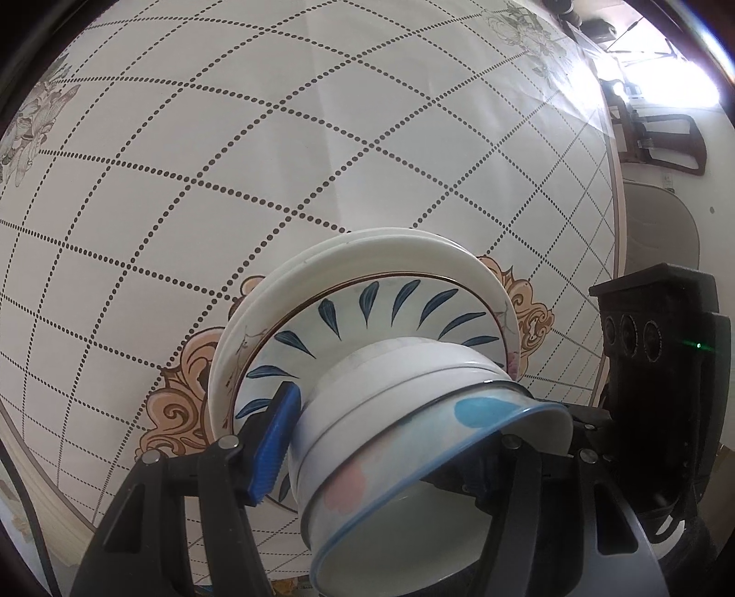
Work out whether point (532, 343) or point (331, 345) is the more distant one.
Point (532, 343), it's more distant.
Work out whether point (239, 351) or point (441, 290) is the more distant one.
Point (441, 290), it's more distant.
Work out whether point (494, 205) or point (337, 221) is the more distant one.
Point (494, 205), it's more distant.
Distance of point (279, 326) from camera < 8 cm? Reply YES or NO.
NO.
